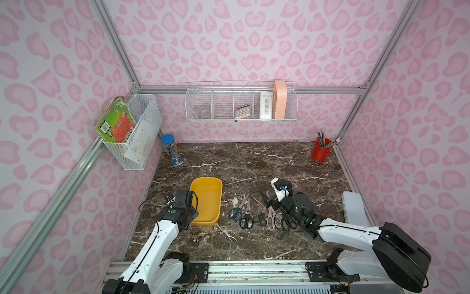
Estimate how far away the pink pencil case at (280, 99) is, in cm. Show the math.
Physical size ≈ 18.6 cm
Edges: (280, 79), (280, 119)
Size in pixels = 119 − 79 = 40 px
Focal length ≈ 180 px
Distance = focal length × physical size ÷ size in pixels = 180 × 18.6 ÷ 40 = 83.7 cm
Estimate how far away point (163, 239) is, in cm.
50.6
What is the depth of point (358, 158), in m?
1.09
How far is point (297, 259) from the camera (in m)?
0.79
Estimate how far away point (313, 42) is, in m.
0.83
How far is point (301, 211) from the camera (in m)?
0.63
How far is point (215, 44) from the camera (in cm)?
83.5
